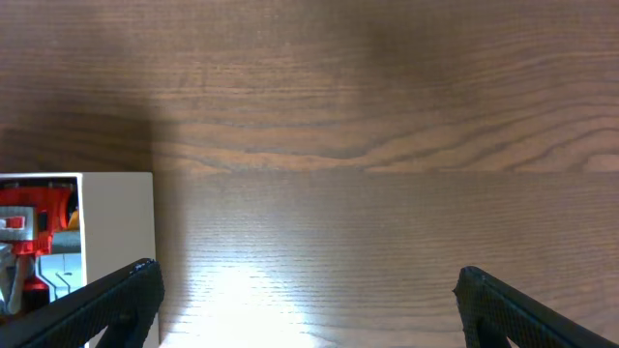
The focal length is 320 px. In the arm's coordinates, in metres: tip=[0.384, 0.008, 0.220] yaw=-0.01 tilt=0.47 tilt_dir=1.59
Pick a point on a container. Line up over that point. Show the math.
Container: at (117, 243)
Going straight down, the gripper lands at: (311, 216)
Error right in the image: about -0.159 m
Error up in the image: about -0.017 m
Image right, in the arm's axes = (cos(yaw), sin(yaw)) = (cos(-0.01), sin(-0.01)) = (1.000, -0.010)
Image up, in the arm's axes = (-sin(yaw), cos(yaw)) = (0.010, 1.000)
Move = error right * image right + error up * image up = -0.159 * (1.000, -0.010) + (-0.017) * (0.010, 1.000) = (-0.159, -0.015) m
Goal = tip + move = (0.384, 0.008) + (-0.159, -0.015) = (0.225, -0.007) m
Length of the move = sqrt((-0.159)^2 + (-0.015)^2) = 0.160 m
Lined up before moving (within 0.02 m)? 0.160 >= 0.02, so no
